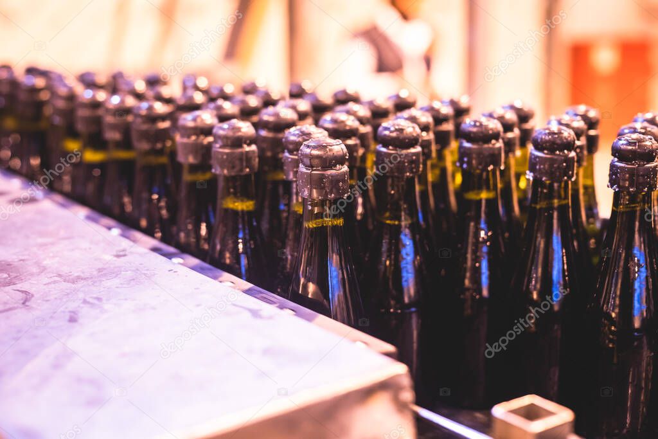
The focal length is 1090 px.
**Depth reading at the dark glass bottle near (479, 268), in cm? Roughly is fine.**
91 cm

